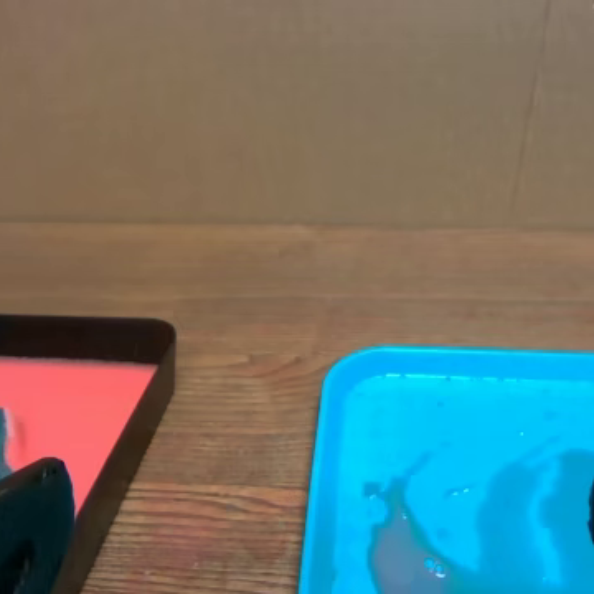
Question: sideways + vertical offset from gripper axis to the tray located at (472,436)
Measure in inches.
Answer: The gripper should go 3.4 inches to the right and 5.8 inches down.

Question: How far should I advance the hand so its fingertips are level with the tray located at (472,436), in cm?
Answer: The tray located at (472,436): 18.5 centimeters.

